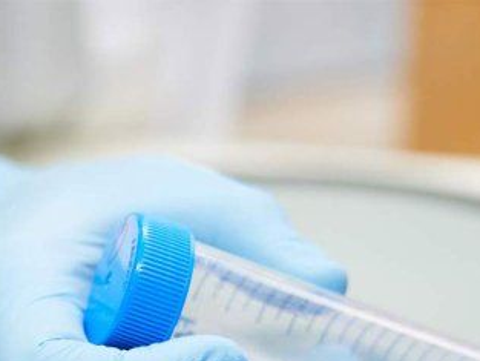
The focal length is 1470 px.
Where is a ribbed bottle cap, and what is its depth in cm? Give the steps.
Position in the image: (140, 284)
Edges: (111, 344), (169, 223)
Size in the image = √((169 - 111)² + (344 - 223)²) = 134 px
Actual size ≈ 3.2 cm
Distance from the camera = focal length × actual size / size in the image = 1470 × 3.2 / 134 = 35.1 cm
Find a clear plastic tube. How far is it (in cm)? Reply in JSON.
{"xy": [356, 357], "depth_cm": 39.4}
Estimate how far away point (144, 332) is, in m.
0.360
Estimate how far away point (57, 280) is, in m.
0.400
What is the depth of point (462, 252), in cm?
55.1
